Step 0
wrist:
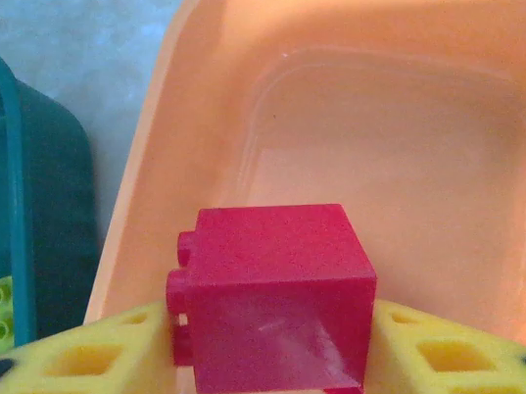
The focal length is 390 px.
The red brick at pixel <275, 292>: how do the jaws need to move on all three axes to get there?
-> right 1 mm; up 19 mm; back 11 mm
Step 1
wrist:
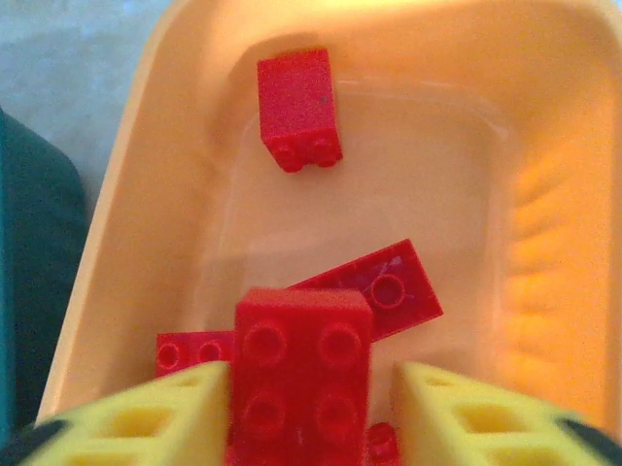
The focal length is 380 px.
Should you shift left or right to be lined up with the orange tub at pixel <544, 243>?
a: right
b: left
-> a
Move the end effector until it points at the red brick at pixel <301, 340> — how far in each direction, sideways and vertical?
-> left 3 mm; up 16 mm
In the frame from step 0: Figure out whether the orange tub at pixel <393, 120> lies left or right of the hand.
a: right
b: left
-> a
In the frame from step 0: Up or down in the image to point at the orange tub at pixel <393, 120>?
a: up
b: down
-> a
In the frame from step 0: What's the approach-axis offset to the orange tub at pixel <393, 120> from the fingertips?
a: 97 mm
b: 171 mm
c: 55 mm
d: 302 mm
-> a
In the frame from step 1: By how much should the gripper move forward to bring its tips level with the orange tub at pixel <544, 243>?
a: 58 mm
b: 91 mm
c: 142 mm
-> a
